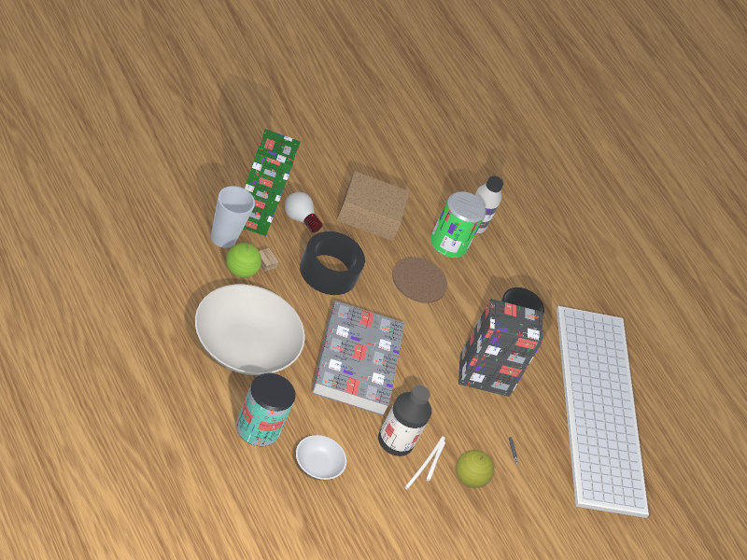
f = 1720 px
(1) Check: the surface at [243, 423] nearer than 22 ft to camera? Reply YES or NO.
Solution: YES
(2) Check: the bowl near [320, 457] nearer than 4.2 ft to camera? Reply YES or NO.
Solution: NO
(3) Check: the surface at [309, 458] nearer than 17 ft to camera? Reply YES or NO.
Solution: YES
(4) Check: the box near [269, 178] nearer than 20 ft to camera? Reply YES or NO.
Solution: YES
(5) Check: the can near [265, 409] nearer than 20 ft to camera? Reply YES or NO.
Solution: YES
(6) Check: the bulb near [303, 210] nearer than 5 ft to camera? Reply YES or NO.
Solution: NO
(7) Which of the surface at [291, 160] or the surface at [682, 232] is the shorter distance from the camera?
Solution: The surface at [291, 160]
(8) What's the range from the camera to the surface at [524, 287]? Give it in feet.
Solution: 10.5 ft
